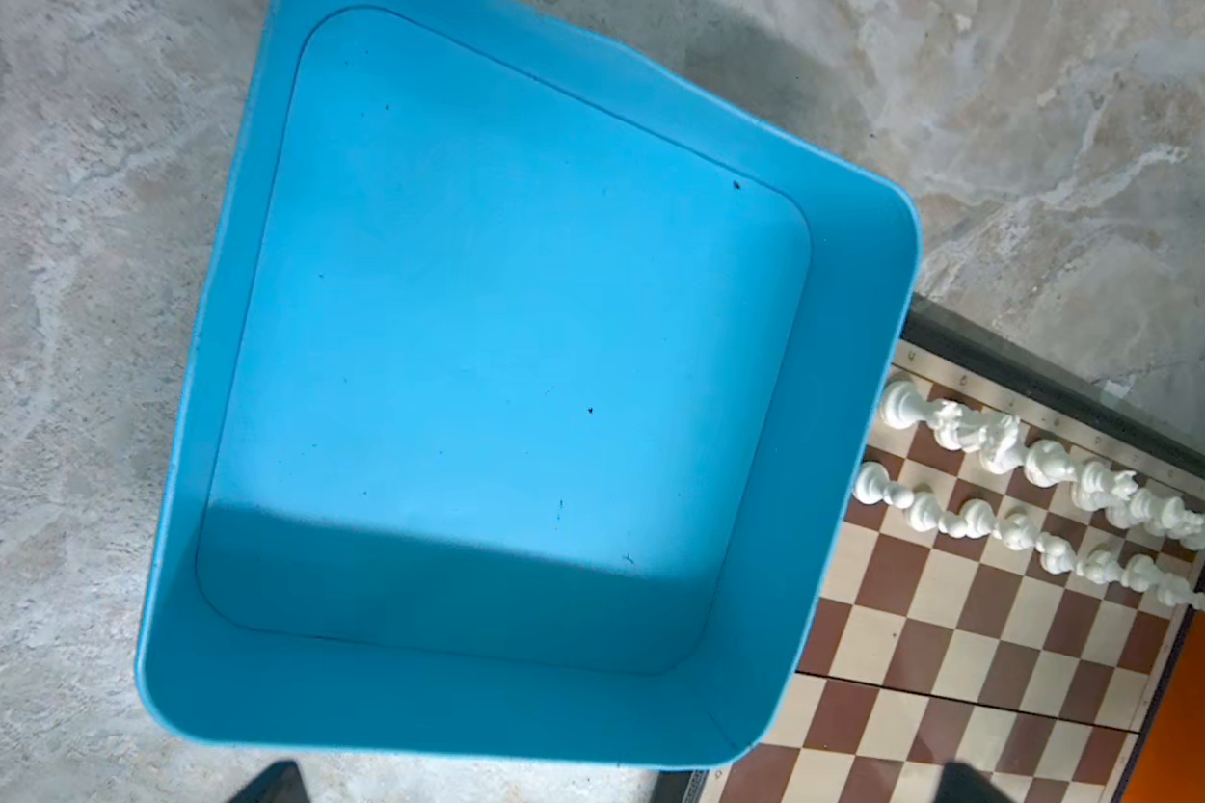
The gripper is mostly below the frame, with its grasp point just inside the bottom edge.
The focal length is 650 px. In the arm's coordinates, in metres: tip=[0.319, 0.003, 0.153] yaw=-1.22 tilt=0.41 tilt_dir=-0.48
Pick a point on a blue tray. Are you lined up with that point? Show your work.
Blue tray: pixel (557, 297)
Where the gripper would land: (483, 497)
Offset right in the image: about 0.027 m
Offset up in the image: about 0.063 m
Image right, in the arm's axes = (cos(yaw), sin(yaw)) = (cos(-1.22), sin(-1.22)) = (0.344, -0.939)
Image up, in the arm's axes = (-sin(yaw), cos(yaw)) = (0.939, 0.344)
Move = offset right * image right + offset up * image up = 0.027 * (0.344, -0.939) + 0.063 * (0.939, 0.344) = (0.068, -0.004) m
Target = tip + move = (0.319, 0.003) + (0.068, -0.004) = (0.387, -0.001) m
Length of the move = sqrt(0.068^2 + (-0.004)^2) = 0.068 m
Lined up (within 0.02 m)? 0.068 >= 0.02, so no
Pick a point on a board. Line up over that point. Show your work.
Board: pixel (1001, 666)
Where the gripper would land: (483, 497)
Offset right in the image: about 0.242 m
Offset up in the image: about -0.100 m
Image right, in the arm's axes = (cos(yaw), sin(yaw)) = (cos(-1.22), sin(-1.22)) = (0.344, -0.939)
Image up, in the arm's axes = (-sin(yaw), cos(yaw)) = (0.939, 0.344)
Move = offset right * image right + offset up * image up = 0.242 * (0.344, -0.939) + (-0.100) * (0.939, 0.344) = (-0.011, -0.262) m
Target = tip + move = (0.319, 0.003) + (-0.011, -0.262) = (0.308, -0.259) m
Length of the move = sqrt((-0.011)^2 + (-0.262)^2) = 0.262 m
Lined up to begin with (within 0.02 m)? 0.262 >= 0.02, so no
